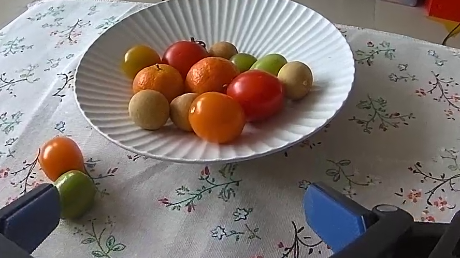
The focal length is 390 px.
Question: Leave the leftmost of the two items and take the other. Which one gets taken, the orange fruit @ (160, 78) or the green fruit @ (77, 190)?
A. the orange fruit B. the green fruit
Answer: A. the orange fruit

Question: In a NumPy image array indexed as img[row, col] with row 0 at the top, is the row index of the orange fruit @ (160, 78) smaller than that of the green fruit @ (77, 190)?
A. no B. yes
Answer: B. yes

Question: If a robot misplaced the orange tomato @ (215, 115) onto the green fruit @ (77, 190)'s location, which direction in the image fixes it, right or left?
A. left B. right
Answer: B. right

